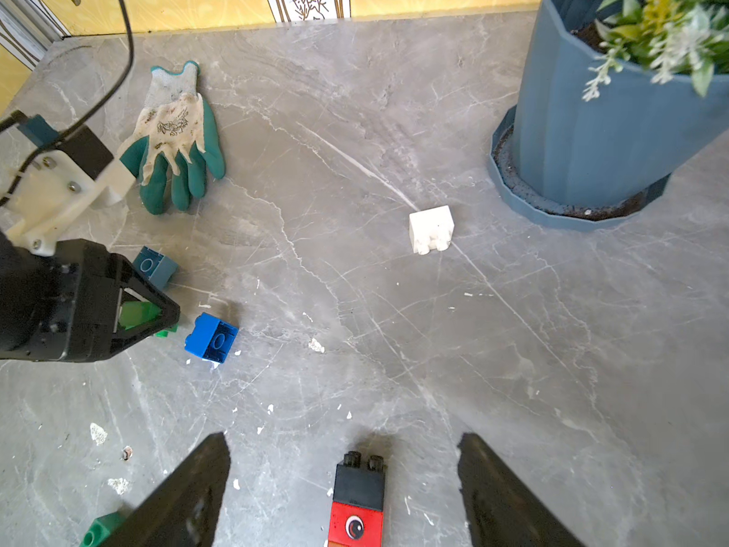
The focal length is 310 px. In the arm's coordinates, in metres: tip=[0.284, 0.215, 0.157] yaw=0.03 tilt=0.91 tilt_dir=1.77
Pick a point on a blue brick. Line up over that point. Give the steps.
Blue brick: pixel (209, 340)
Spot straight below the gripper: (379, 438)
Offset right in the picture ≈ -0.131 m
Offset up in the picture ≈ 0.065 m
Picture right, in the arm's axes = (cos(yaw), sin(yaw)) = (cos(0.03), sin(0.03)) = (1.000, 0.030)
Picture up, in the arm's axes = (-sin(yaw), cos(yaw)) = (-0.030, 1.000)
Move = offset right * picture right + offset up * picture up = -0.131 * (1.000, 0.030) + 0.065 * (-0.030, 1.000) = (-0.133, 0.061) m
New position = tip + move = (0.284, 0.215) + (-0.133, 0.061) = (0.151, 0.276) m
Distance to move = sqrt((-0.133)^2 + 0.061^2) = 0.146 m
Already lined up (within 0.02 m)? 0.146 >= 0.02, so no
